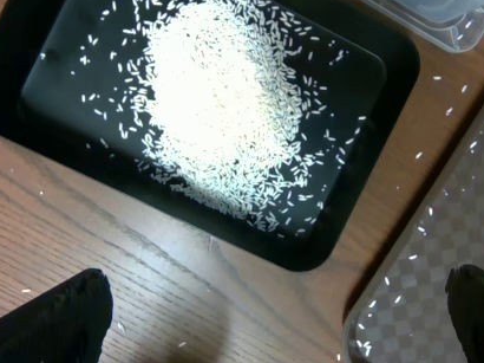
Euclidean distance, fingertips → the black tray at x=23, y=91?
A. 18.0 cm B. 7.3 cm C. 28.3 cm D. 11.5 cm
C
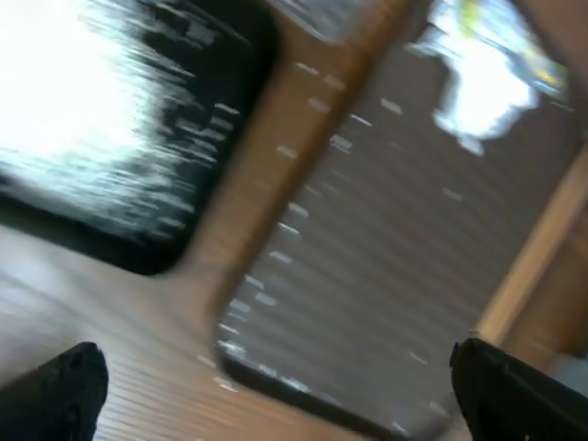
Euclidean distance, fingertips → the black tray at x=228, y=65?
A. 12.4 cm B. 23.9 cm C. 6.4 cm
B
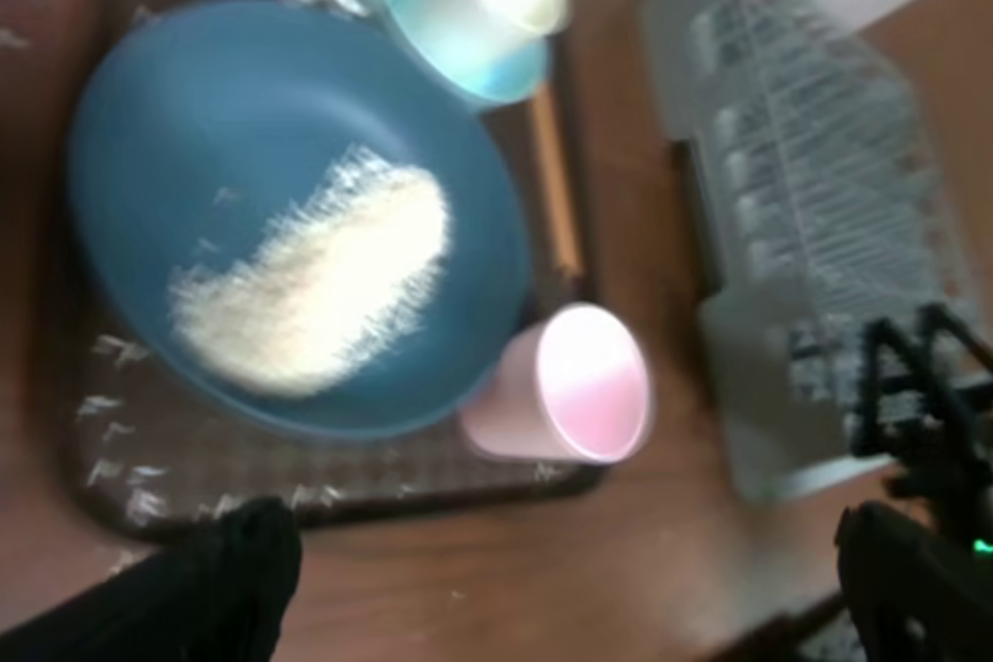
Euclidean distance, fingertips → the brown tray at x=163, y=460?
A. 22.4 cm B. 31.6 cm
A
